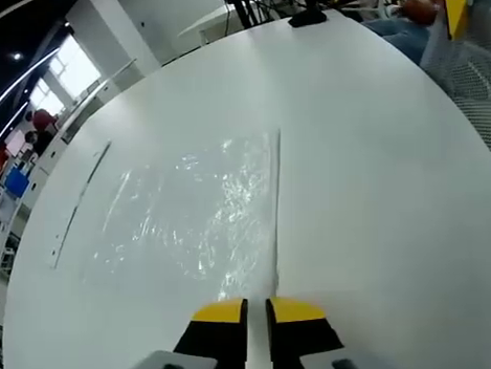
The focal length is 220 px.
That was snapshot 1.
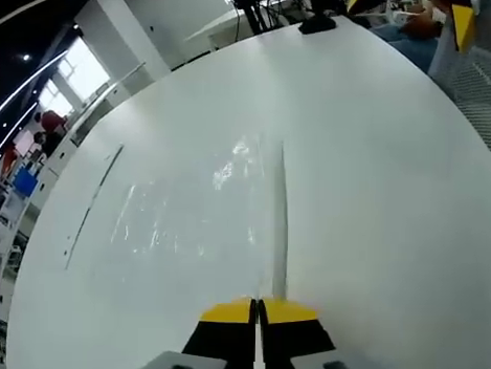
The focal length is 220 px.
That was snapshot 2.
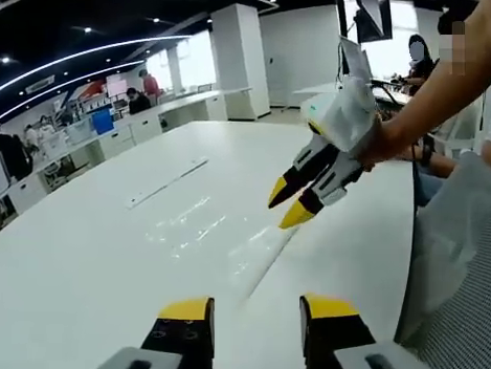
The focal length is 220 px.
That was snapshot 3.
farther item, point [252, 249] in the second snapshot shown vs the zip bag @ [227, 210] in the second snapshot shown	the zip bag @ [227, 210] in the second snapshot shown
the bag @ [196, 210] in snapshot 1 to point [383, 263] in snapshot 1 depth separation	89 millimeters
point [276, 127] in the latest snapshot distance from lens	957 millimeters
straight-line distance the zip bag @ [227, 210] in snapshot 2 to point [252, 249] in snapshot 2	49 millimeters
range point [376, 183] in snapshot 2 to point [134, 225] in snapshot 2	269 millimeters
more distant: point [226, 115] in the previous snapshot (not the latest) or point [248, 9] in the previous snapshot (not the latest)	point [248, 9] in the previous snapshot (not the latest)
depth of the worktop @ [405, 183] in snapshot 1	131 millimeters
